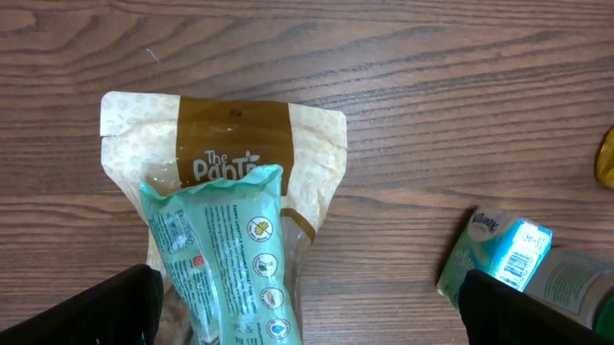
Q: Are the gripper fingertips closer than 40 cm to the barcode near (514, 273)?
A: yes
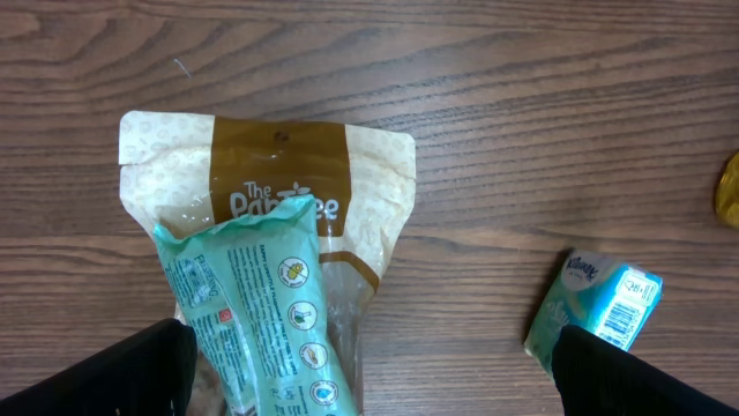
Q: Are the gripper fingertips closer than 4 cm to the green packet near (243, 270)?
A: no
